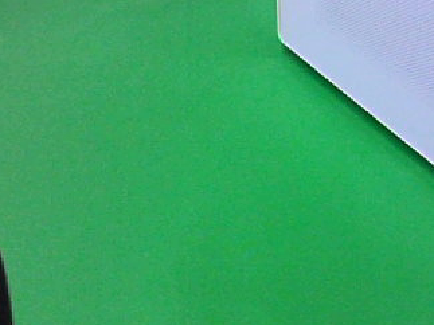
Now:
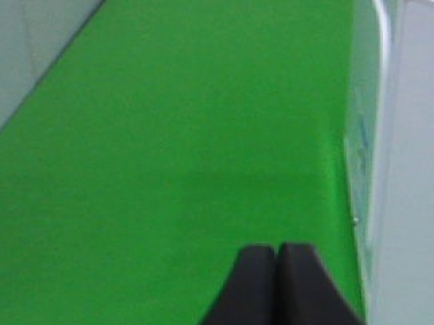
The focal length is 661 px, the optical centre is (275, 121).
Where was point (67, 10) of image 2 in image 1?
out of view
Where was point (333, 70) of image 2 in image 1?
out of view
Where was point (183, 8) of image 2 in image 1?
out of view
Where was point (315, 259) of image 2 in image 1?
on the gripper
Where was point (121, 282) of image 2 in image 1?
out of view
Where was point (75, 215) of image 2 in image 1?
out of view
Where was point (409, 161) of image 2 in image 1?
out of view
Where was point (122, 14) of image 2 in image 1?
out of view
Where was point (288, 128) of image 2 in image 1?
out of view
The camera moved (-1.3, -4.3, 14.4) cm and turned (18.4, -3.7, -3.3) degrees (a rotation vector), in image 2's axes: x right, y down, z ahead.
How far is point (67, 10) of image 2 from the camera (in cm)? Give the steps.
Same point in image 1: out of view, so can't triangulate
Depth ~ 84.4 cm
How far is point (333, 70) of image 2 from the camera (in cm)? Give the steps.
Same point in image 1: out of view, so can't triangulate
Depth ~ 76.5 cm
